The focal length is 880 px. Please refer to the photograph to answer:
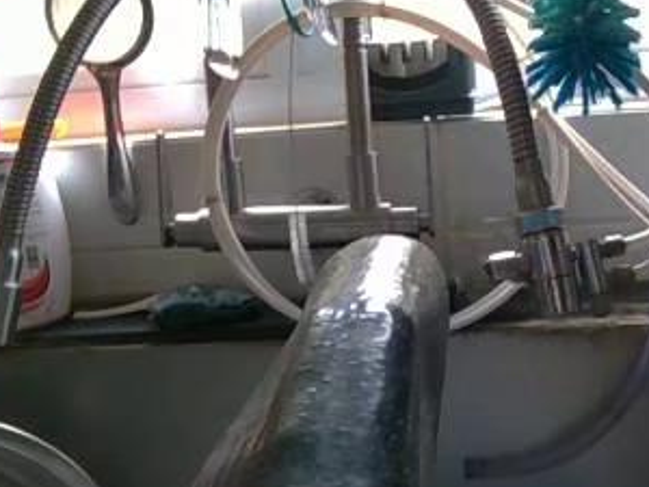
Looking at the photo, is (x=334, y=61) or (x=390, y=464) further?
(x=334, y=61)

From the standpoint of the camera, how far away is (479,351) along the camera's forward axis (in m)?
0.57

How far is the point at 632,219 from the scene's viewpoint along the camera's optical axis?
22.57 inches

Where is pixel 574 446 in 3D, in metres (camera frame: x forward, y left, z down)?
(0.566, -0.169, 0.138)

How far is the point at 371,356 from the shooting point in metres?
0.07

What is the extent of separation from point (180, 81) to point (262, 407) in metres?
0.63

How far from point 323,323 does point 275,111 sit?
0.58m

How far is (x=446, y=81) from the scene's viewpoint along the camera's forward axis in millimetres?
609

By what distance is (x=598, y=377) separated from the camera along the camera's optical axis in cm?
56.0

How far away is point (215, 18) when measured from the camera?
1.889 ft

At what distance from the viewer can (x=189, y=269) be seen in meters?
0.66

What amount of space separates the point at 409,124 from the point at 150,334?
0.23 meters

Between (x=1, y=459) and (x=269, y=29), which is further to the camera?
(x=269, y=29)

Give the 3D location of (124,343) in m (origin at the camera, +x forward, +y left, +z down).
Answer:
(0.622, 0.136, 0.069)

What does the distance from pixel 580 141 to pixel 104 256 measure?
368mm

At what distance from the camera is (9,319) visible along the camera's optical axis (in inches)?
18.36

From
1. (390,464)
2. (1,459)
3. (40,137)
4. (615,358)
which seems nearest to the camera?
(390,464)

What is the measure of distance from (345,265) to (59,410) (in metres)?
0.60

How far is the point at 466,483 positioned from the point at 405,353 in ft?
1.82

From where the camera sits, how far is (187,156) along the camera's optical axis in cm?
62.5

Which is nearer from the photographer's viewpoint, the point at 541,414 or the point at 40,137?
the point at 40,137

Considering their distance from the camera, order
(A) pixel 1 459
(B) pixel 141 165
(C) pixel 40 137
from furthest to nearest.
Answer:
(B) pixel 141 165, (C) pixel 40 137, (A) pixel 1 459

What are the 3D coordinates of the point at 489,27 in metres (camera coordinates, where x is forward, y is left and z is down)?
(0.426, -0.082, -0.108)
